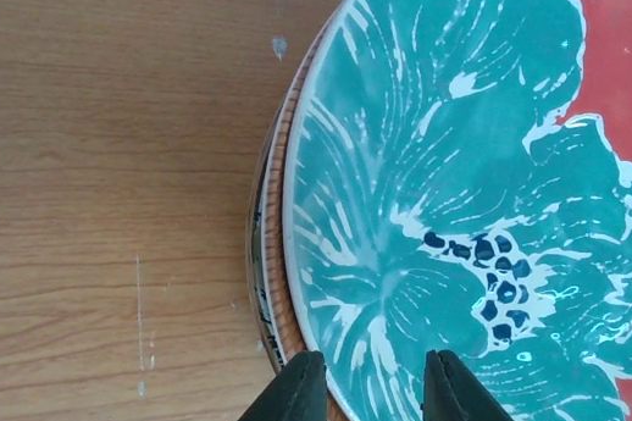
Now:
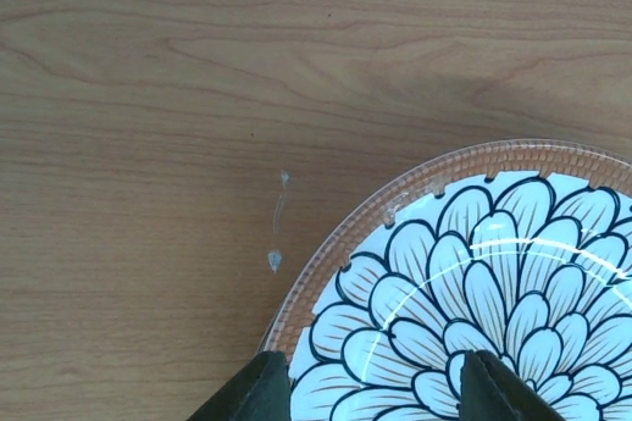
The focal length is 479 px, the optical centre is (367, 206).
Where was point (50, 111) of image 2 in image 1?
out of view
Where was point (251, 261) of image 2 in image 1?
[253, 46]
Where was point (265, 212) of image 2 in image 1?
out of view
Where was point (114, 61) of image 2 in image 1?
out of view
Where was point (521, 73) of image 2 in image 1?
out of view
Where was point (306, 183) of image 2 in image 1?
out of view
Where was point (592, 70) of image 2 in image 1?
out of view
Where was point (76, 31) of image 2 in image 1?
out of view
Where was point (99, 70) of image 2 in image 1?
out of view
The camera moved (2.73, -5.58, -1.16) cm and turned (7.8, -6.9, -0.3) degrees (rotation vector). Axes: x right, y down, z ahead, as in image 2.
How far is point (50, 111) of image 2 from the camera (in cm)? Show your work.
Same point in image 1: out of view, so can't triangulate
Estimated depth: about 18.5 cm
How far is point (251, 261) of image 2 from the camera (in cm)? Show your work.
Same point in image 1: (253, 46)
Lens distortion: small
With the camera's turn undone = (253, 46) rotated by (-7.8, 6.9, 0.3) degrees = (316, 118)
Disparity in y = 118 - 261 = -143 px
Pixels from centre = 118 - 206 = -88 px
Depth = (focal length * move down - pixels from centre * move ahead) / disparity = (479 * (-5.58) - (-88) * (-1.16)) / (-143) = (-2672.82 - 102.08) / (-143) = -2774.9 / (-143) = 19.4 cm
